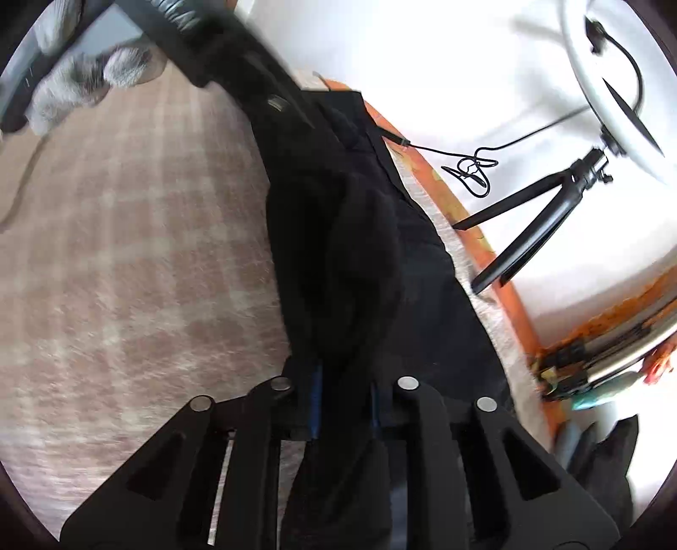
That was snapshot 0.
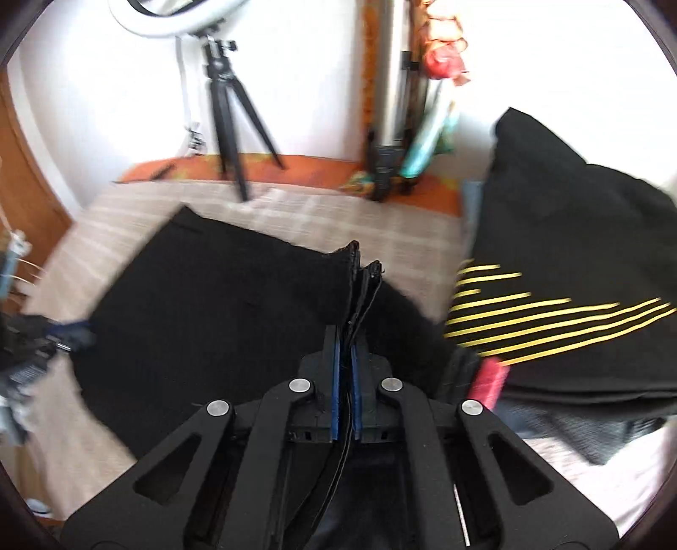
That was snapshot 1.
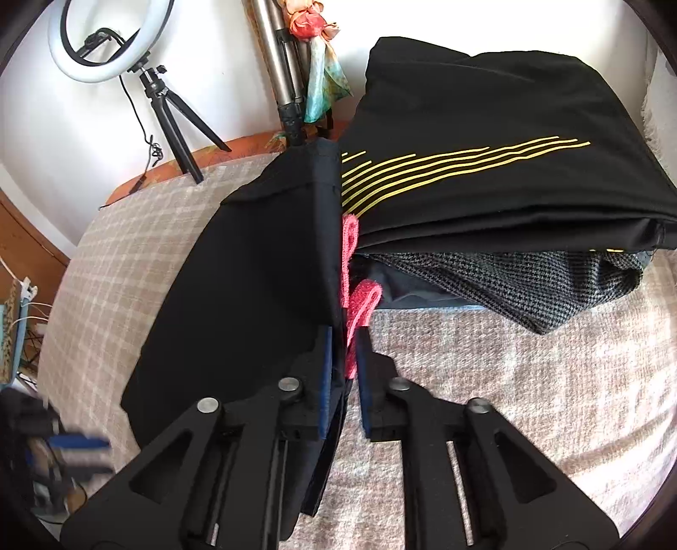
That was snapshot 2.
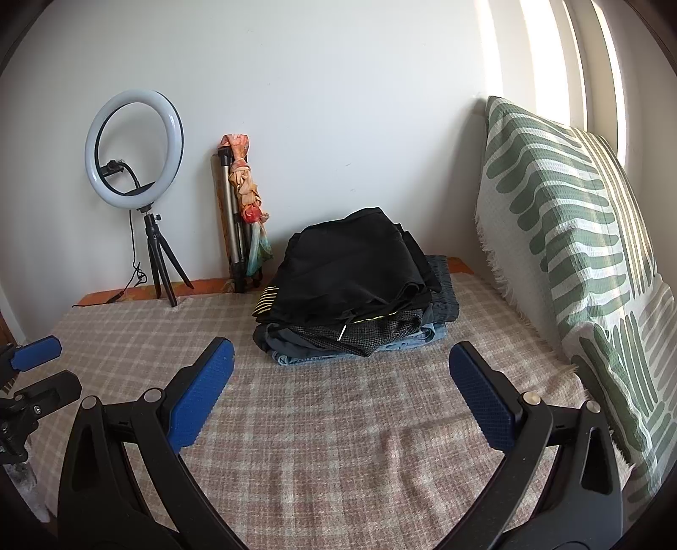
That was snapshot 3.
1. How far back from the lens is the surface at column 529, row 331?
35.7 centimetres
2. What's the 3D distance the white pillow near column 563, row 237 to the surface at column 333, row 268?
39.2 centimetres
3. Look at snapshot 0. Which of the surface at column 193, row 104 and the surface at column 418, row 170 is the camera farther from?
the surface at column 418, row 170
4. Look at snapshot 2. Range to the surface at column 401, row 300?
15.8 centimetres
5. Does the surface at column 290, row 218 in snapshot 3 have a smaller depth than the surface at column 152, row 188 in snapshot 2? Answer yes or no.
no
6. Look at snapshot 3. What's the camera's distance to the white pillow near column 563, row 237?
32.2 centimetres
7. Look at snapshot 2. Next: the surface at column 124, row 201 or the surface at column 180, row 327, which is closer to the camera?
the surface at column 180, row 327
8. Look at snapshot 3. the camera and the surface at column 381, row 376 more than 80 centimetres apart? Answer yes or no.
no
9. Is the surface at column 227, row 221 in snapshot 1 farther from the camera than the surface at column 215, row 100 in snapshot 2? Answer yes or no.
no
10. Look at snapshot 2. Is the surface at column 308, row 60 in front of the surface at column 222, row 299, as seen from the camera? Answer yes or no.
no
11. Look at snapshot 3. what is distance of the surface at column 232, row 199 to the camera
45.6 centimetres
